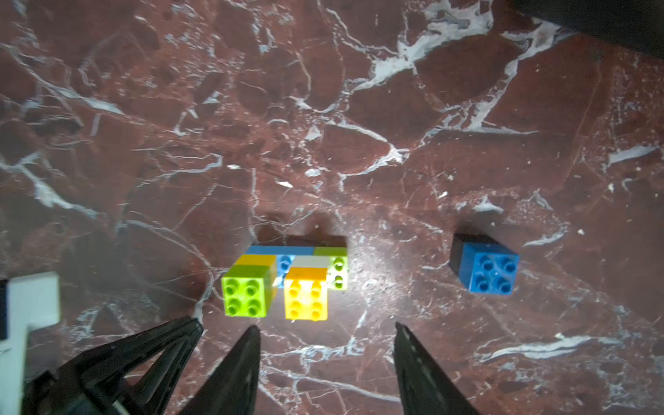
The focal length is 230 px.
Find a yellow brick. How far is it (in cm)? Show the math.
Location: (305, 286)
Opposite edges: (284, 294), (327, 294)
Apparent size = 327 − 284 = 43 px
Actual size ≈ 3.2 cm
Distance from the camera = focal length × actual size ÷ apparent size = 230 × 3.2 ÷ 43 = 17.1 cm
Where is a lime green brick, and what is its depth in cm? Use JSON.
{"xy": [247, 288], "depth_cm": 17.5}
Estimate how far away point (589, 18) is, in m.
0.156
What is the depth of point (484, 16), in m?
0.176
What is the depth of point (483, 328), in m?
0.233
